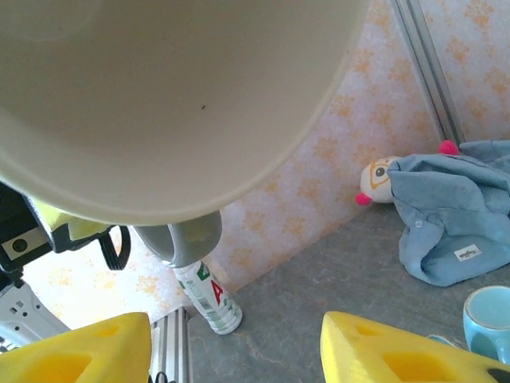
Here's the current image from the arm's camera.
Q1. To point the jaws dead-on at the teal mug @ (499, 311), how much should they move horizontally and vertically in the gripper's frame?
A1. right 10.3 inches, down 7.7 inches

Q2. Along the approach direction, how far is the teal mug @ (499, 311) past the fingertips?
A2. 8.1 inches

